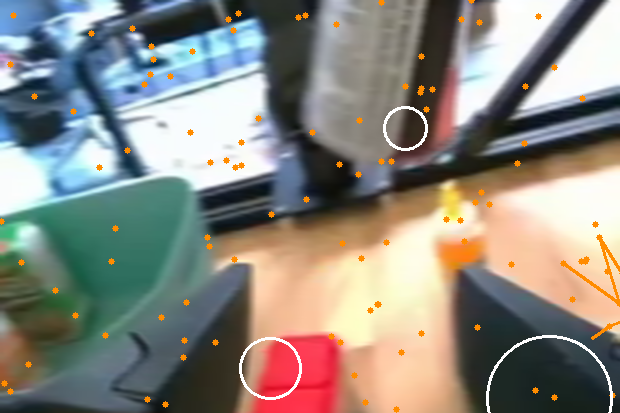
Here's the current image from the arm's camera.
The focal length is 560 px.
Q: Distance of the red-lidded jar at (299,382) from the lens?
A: 12.7 inches.
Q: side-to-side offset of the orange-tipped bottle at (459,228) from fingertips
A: 3.7 inches right.
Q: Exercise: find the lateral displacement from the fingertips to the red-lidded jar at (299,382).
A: 0.4 inches left.
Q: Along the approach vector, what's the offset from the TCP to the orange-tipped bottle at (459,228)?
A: 9.7 inches.
